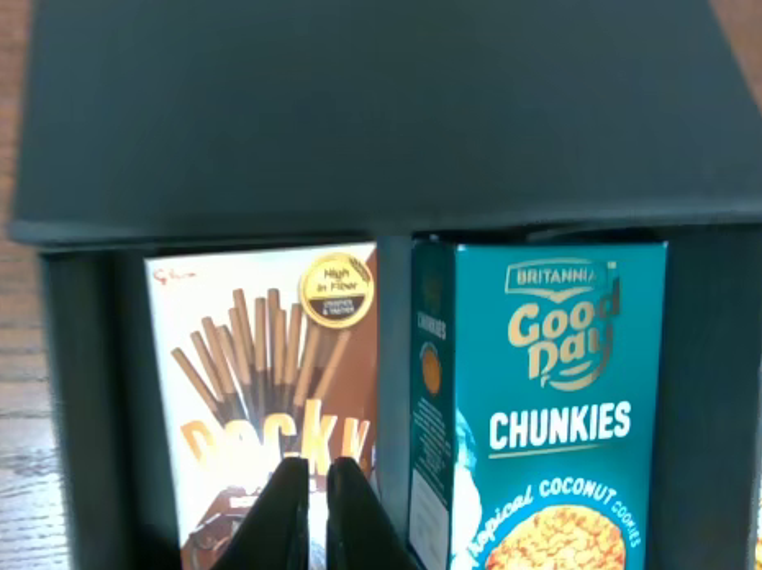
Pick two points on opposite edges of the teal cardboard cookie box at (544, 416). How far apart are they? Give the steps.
True size ≈ 8.3 cm
Edges: (412, 415), (654, 417)
Size in the image = sqrt((654 - 412)^2 + (417 - 415)^2) = 242 px
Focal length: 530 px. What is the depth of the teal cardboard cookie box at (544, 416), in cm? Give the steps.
Depth = focal length * true size / size in the image = 530 * 8.3 / 242 = 18.2 cm
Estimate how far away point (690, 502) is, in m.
0.176
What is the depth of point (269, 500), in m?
0.075
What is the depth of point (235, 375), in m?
0.173
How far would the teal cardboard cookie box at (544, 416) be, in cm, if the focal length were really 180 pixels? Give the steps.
Depth = focal length * true size / size in the image = 180 * 8.3 / 242 = 6.2 cm
